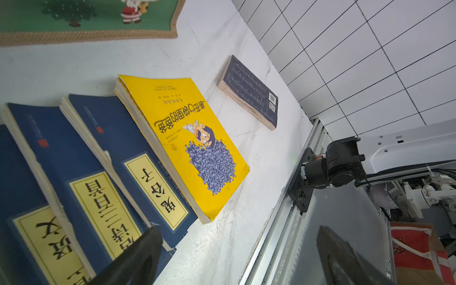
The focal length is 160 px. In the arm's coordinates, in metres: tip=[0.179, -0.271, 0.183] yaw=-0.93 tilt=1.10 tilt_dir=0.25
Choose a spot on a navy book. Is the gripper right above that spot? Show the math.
Navy book: at (140, 171)
Where the gripper would land: (172, 235)
Offset right in the picture ≈ -0.047 m
Offset up in the picture ≈ 0.061 m
Picture right, in the arm's axes = (cos(yaw), sin(yaw)) = (cos(-0.93), sin(-0.93)) = (0.598, -0.802)
Picture up, in the arm's axes = (-sin(yaw), cos(yaw)) = (0.802, 0.598)
Move = offset right · picture right + offset up · picture up = -0.047 · (0.598, -0.802) + 0.061 · (0.802, 0.598) = (0.021, 0.074) m
Goal = tip + move = (0.179, -0.271) + (0.021, 0.074) = (0.200, -0.197) m
Distance to move = √(0.021² + 0.074²) = 0.077 m
Lined up (within 0.02 m)? 0.077 ≥ 0.02, so no
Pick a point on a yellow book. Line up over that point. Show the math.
Yellow book: at (184, 133)
Where the gripper would land: (172, 235)
Offset right in the picture ≈ -0.005 m (as if seen from straight overhead; perspective puts the point's pixel right of the landing spot)
Offset up in the picture ≈ 0.124 m
Picture right, in the arm's axes = (cos(yaw), sin(yaw)) = (cos(-0.93), sin(-0.93)) = (0.598, -0.802)
Picture up, in the arm's axes = (-sin(yaw), cos(yaw)) = (0.802, 0.598)
Move = offset right · picture right + offset up · picture up = -0.005 · (0.598, -0.802) + 0.124 · (0.802, 0.598) = (0.096, 0.078) m
Goal = tip + move = (0.179, -0.271) + (0.096, 0.078) = (0.275, -0.193) m
Distance to move = √(0.096² + 0.078²) = 0.124 m
Lined up to begin with (within 0.02 m)? 0.124 ≥ 0.02, so no
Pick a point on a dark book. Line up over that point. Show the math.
Dark book: at (241, 85)
Where the gripper would land: (172, 235)
Offset right in the picture ≈ 0.121 m
Offset up in the picture ≈ 0.311 m
Picture right, in the arm's axes = (cos(yaw), sin(yaw)) = (cos(-0.93), sin(-0.93)) = (0.598, -0.802)
Picture up, in the arm's axes = (-sin(yaw), cos(yaw)) = (0.802, 0.598)
Move = offset right · picture right + offset up · picture up = 0.121 · (0.598, -0.802) + 0.311 · (0.802, 0.598) = (0.322, 0.089) m
Goal = tip + move = (0.179, -0.271) + (0.322, 0.089) = (0.501, -0.182) m
Distance to move = √(0.322² + 0.089²) = 0.334 m
Lined up to begin with (within 0.02 m)? 0.334 ≥ 0.02, so no
